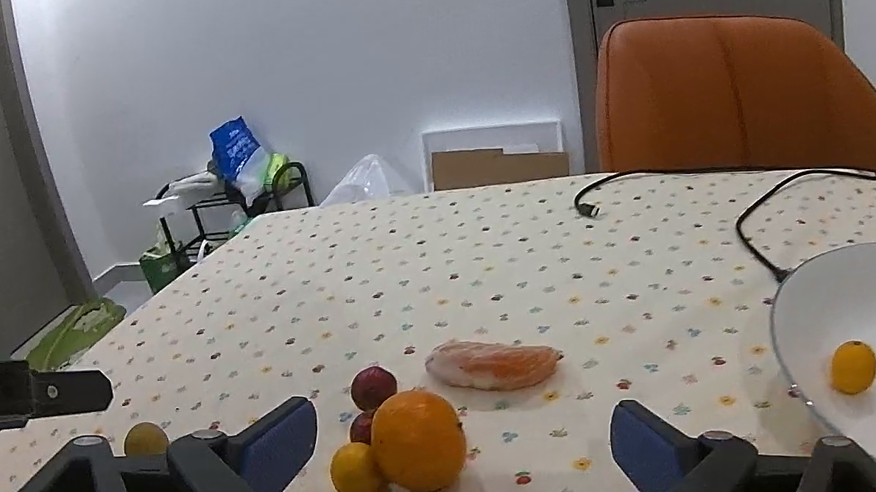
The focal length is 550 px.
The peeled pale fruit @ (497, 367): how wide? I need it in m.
0.024 m
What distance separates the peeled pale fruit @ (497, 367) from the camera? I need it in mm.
279 mm
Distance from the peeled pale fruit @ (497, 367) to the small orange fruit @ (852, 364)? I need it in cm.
18.1 cm
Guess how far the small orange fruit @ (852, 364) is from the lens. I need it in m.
0.213 m
